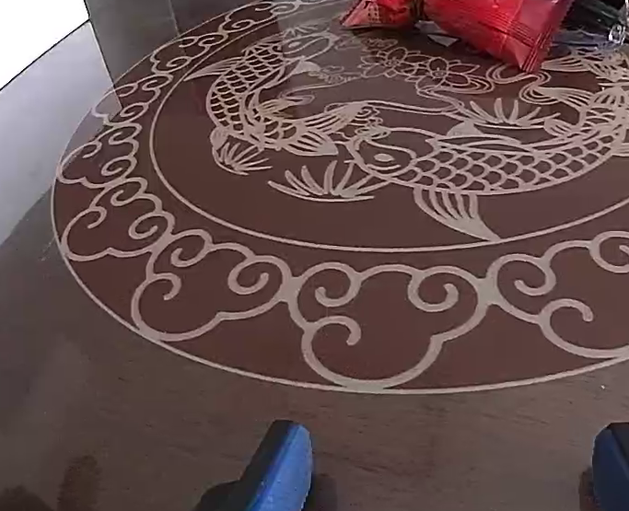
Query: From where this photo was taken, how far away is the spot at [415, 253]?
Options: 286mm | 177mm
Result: 177mm
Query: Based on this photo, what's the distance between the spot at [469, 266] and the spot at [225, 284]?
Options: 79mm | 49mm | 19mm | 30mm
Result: 79mm
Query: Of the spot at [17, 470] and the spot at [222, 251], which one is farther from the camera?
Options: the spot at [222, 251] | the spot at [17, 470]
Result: the spot at [222, 251]
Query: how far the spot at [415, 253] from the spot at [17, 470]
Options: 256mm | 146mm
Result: 146mm
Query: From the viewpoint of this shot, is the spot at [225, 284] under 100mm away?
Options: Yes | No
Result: No
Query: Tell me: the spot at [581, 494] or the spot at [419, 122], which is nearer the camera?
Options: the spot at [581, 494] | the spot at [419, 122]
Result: the spot at [581, 494]
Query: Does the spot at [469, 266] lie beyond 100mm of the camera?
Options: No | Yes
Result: Yes
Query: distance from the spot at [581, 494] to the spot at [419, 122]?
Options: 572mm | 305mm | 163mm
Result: 163mm
